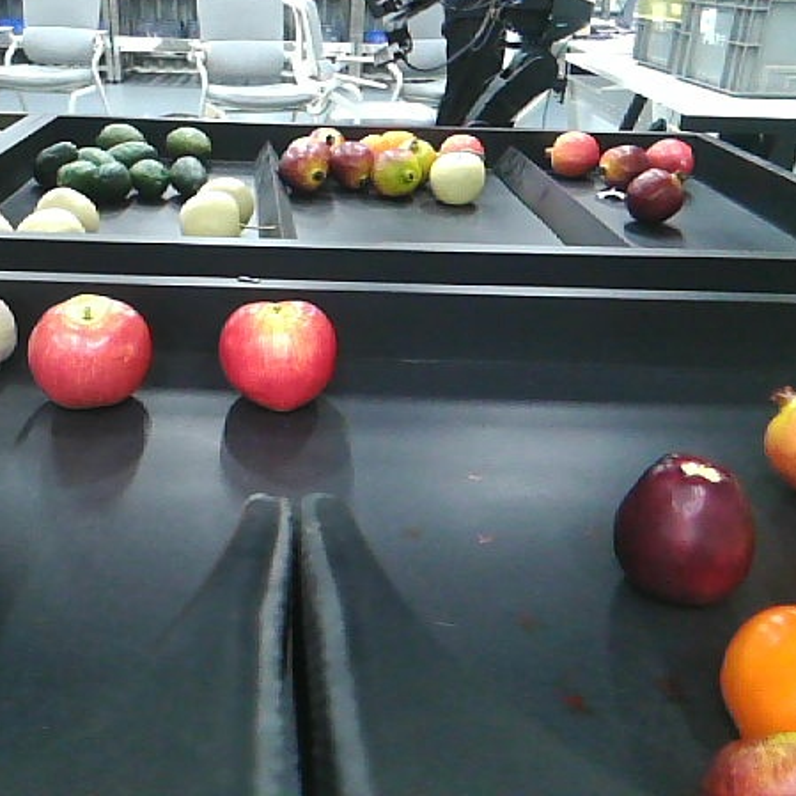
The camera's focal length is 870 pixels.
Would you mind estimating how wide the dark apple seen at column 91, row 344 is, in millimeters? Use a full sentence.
The dark apple seen at column 91, row 344 measures 97 millimeters across.
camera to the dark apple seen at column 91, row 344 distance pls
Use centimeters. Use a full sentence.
From where the picture was taken, the dark apple seen at column 91, row 344 is about 69 centimeters away.
